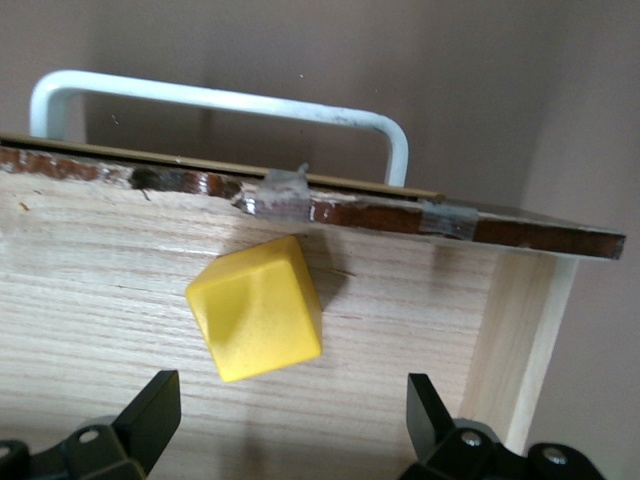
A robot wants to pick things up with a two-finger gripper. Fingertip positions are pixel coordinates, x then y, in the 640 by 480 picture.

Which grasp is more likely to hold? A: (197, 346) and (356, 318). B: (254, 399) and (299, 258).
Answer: A

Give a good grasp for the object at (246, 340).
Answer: [[184, 312], [341, 276]]

